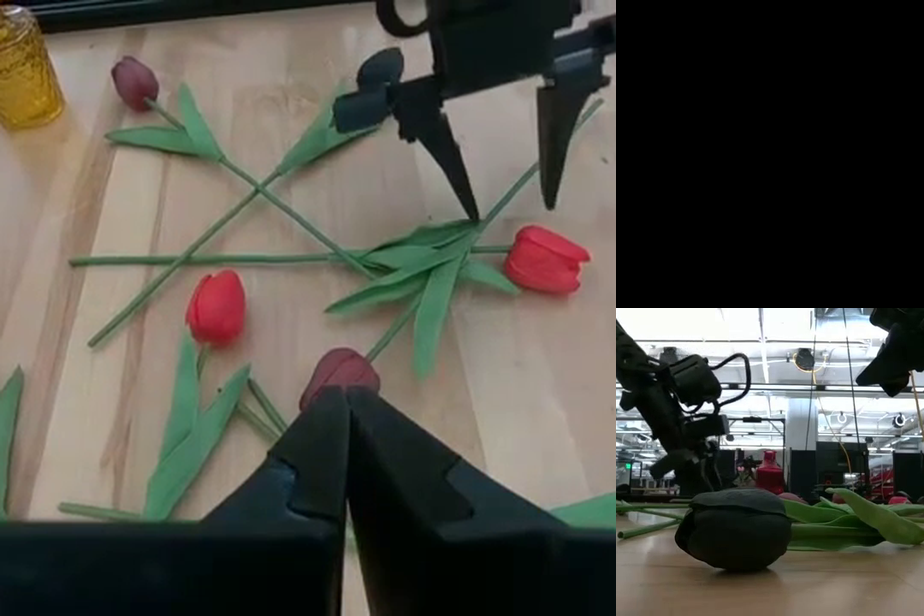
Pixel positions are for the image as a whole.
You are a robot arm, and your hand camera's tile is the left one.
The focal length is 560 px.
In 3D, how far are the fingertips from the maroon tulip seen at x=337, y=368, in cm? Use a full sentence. Measured at the fingertips, my distance to the maroon tulip seen at x=337, y=368 is 17.8 centimetres.
